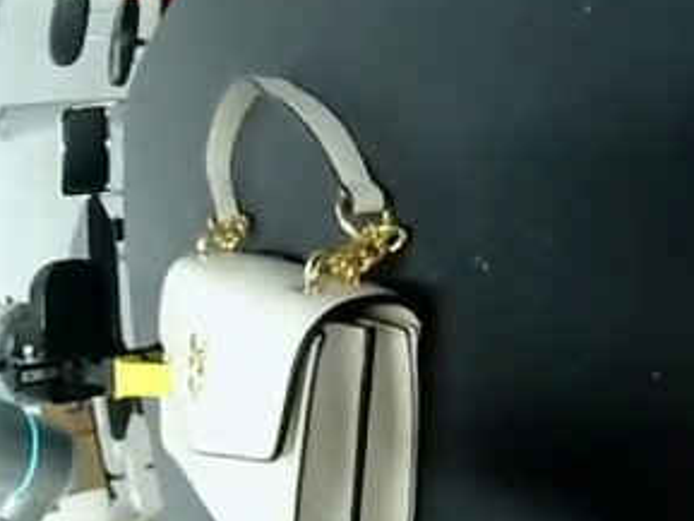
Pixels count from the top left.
Q: How far apart, point to point, are pixel (296, 171) and the bag at (277, 402)? I need it in cm. Just the number.
A: 13.6
Q: Which is the far one, pixel (495, 162) or pixel (678, 296)?
A: pixel (495, 162)
Q: The bag at (277, 402): more than 9.5 cm from the lens or not?
A: Yes.
Q: How far do you reckon pixel (183, 210) is from pixel (678, 296)? I need it in cm. Just the number.
A: 40.2
Q: please estimate depth for pixel (183, 210)
I need it in cm. Just the number.
A: 43.5
